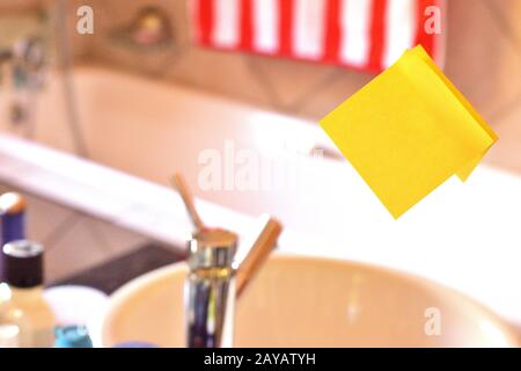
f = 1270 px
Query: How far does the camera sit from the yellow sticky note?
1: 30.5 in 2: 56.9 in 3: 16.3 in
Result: 1
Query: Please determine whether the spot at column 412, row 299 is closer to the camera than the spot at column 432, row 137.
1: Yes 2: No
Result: 2
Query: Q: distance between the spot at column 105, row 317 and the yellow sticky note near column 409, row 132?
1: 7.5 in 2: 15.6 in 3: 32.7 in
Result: 2
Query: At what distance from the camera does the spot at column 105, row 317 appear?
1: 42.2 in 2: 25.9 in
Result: 1
